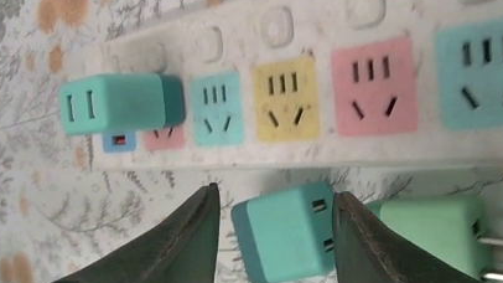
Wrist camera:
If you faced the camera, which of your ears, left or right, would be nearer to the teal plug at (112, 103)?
Right.
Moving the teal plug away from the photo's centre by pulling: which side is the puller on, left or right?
Left.
